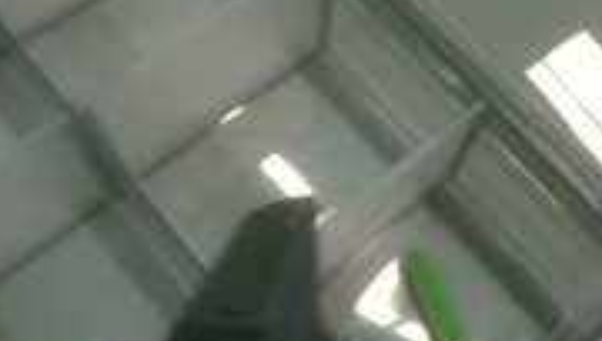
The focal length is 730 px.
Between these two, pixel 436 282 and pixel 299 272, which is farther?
pixel 436 282

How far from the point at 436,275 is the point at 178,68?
0.074 metres

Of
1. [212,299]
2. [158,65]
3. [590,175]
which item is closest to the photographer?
[212,299]

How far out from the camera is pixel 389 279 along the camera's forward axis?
17.2cm

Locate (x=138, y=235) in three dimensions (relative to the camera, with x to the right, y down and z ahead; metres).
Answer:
(-0.037, 0.015, 0.175)

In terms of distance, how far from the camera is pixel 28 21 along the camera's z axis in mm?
190

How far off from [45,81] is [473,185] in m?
0.108

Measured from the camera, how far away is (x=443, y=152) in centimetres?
15.0

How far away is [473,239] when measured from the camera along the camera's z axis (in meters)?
0.175

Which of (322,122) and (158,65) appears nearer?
(158,65)

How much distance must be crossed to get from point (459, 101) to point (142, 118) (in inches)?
3.16

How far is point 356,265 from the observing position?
172mm

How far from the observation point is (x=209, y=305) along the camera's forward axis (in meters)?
0.075

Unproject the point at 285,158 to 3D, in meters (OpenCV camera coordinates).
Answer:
(-0.003, -0.003, 0.183)

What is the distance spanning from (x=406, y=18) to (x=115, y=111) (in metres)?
0.068

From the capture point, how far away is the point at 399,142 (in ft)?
0.606

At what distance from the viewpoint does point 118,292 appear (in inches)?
6.72

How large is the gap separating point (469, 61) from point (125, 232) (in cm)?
8.9

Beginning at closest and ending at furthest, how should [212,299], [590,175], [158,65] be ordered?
1. [212,299]
2. [158,65]
3. [590,175]

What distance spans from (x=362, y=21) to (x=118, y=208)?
7.9cm

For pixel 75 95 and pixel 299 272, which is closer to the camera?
pixel 299 272

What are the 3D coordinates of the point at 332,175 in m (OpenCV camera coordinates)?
(0.008, 0.001, 0.182)

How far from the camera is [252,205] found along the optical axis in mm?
179
